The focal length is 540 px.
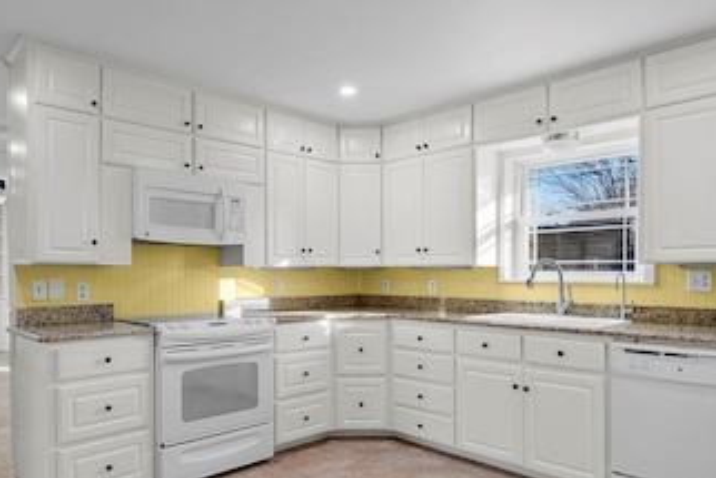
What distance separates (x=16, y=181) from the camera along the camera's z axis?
3.09 metres

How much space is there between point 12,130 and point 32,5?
0.90 metres

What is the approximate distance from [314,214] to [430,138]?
3.47 feet

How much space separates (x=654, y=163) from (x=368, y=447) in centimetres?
251

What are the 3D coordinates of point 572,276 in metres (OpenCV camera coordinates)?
(1.43, 0.27, 3.69)

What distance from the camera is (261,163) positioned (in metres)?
3.98

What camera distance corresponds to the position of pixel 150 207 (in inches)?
129

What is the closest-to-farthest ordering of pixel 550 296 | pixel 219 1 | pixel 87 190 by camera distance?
1. pixel 219 1
2. pixel 87 190
3. pixel 550 296

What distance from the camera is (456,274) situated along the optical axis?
428cm

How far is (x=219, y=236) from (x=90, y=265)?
81cm

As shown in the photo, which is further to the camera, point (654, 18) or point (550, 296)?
point (550, 296)

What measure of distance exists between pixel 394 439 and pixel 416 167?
2.05 meters

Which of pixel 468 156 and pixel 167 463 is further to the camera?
pixel 468 156

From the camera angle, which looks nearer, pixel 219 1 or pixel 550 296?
pixel 219 1

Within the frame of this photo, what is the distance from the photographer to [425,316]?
379 centimetres

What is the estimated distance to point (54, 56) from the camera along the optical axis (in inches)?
119

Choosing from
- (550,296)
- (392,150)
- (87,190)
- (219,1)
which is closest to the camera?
(219,1)

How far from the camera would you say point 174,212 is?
3415mm

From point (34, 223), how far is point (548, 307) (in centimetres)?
320

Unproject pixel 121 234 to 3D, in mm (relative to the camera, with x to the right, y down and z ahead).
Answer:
(-1423, -12, 3227)

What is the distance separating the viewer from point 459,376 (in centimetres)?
345

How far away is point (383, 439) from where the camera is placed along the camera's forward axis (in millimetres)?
3872

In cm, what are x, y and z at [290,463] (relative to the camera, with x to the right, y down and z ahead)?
(-44, 146, 339)
